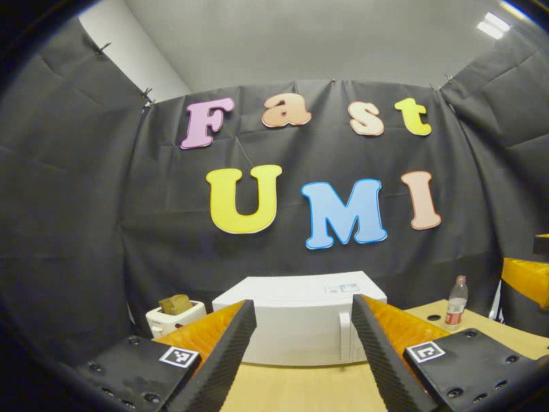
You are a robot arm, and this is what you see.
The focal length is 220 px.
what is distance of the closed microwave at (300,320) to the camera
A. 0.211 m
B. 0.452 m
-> B. 0.452 m
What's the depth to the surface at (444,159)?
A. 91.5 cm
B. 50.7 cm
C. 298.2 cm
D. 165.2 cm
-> A. 91.5 cm
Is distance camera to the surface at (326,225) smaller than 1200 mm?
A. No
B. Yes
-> B. Yes
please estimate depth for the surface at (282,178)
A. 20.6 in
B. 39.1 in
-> B. 39.1 in
